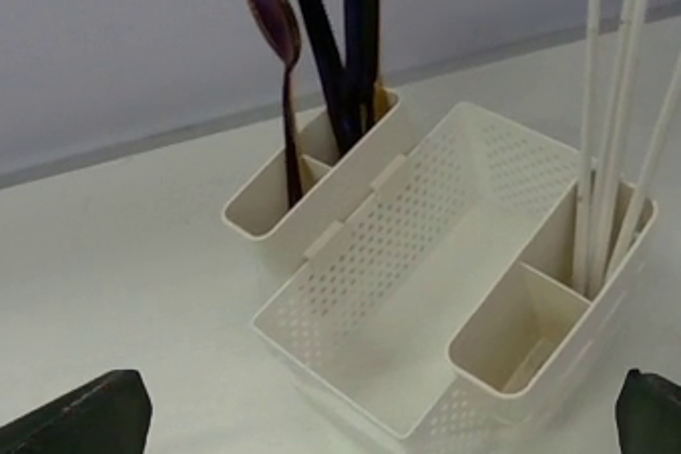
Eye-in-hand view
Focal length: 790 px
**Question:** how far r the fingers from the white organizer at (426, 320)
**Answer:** About 15.2 in straight-line.

